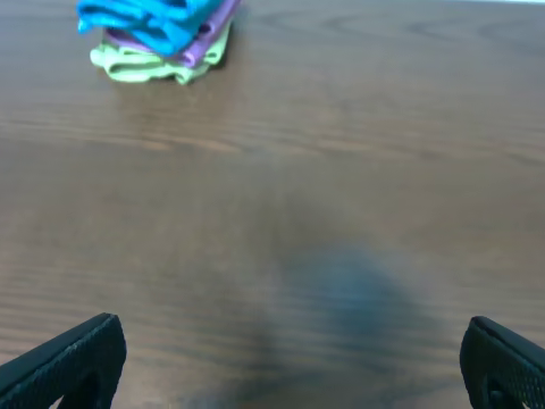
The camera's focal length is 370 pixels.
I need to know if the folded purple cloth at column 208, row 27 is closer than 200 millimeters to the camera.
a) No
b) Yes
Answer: a
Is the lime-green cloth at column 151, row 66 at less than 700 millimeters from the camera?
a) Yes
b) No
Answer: a
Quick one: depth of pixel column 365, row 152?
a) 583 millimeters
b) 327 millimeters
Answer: b
